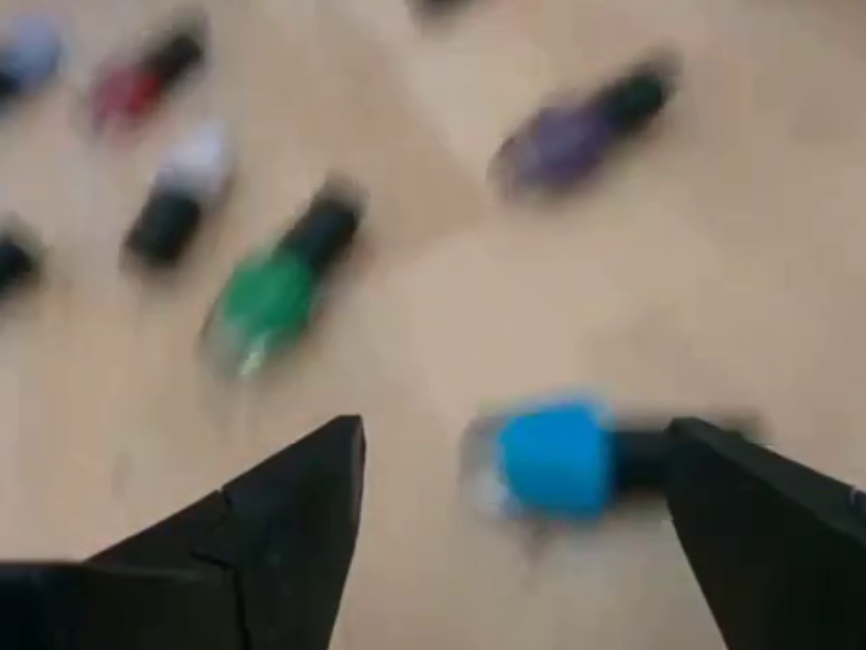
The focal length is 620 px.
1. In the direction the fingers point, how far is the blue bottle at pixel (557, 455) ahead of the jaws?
The blue bottle at pixel (557, 455) is 0.02 m ahead.
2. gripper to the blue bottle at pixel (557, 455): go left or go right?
The blue bottle at pixel (557, 455)? right.
